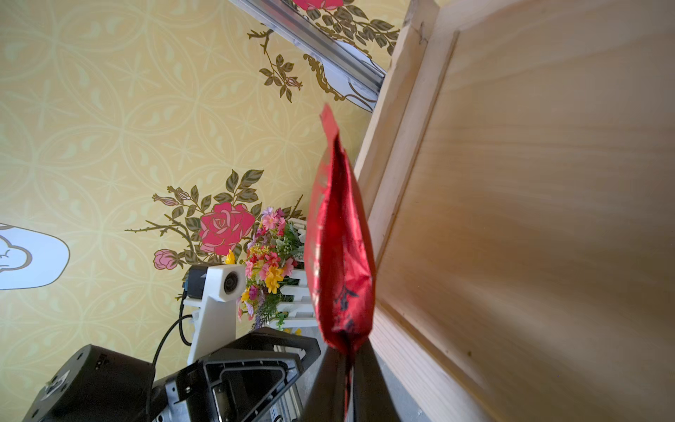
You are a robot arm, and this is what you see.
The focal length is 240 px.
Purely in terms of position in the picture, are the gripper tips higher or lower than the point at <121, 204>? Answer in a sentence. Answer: In the picture, the gripper tips appear lower than the point at <121, 204>.
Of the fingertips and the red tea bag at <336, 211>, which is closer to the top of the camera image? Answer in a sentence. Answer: The red tea bag at <336, 211> is nearer the top of the camera image than the fingertips.
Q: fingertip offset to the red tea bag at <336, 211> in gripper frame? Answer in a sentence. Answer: From the current fingertip position, the red tea bag at <336, 211> is reached by moving 0.1in left, 2.1in up and 0.3in forward.
